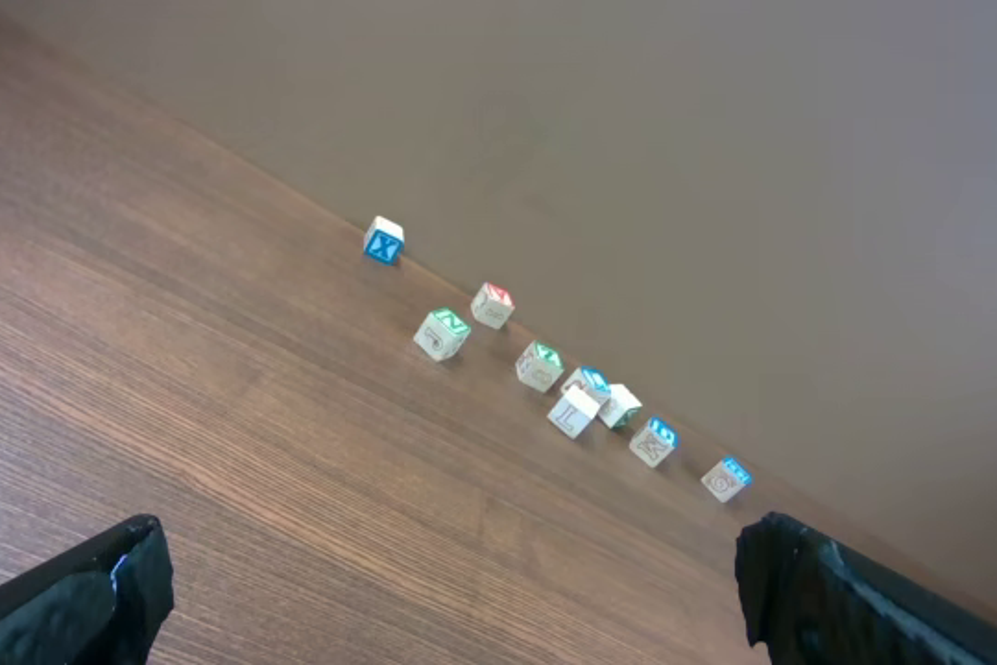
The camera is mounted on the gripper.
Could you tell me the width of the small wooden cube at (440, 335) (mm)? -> 36
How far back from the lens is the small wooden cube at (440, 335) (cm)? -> 48.6
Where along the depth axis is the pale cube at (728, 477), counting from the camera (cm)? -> 57.5
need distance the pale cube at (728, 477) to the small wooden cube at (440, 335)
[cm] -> 31.8
